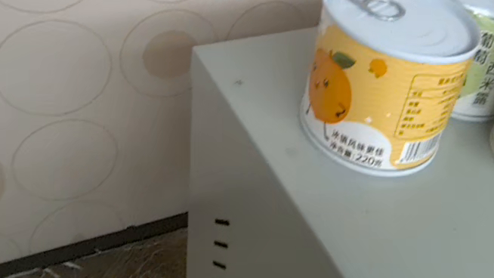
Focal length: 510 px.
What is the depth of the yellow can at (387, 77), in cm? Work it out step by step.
Real size ≈ 6.6 cm
Opposite edges: (315, 53), (456, 100)
Size in pixels = √((456 − 315)² + (100 − 53)²) = 149 px
Distance = focal length × real size / size in pixels = 510 × 6.6 / 149 = 22.6 cm
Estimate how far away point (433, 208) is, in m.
0.23
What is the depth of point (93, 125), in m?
0.55
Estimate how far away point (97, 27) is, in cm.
48.8
